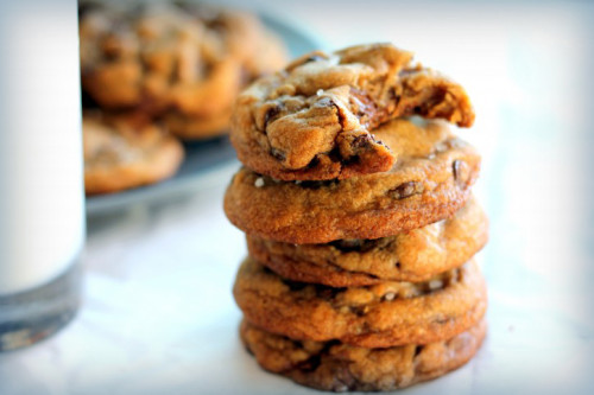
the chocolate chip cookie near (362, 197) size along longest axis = 8 cm
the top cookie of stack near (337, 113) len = 8 cm
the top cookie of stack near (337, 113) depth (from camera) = 37 cm
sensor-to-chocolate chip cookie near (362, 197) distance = 39 cm
